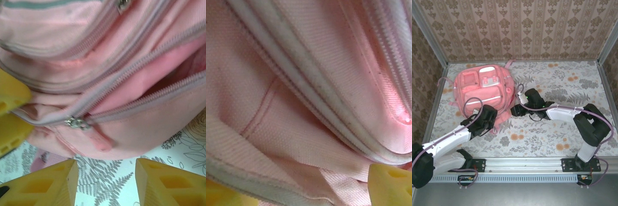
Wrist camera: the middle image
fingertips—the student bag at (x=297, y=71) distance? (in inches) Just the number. 1.8
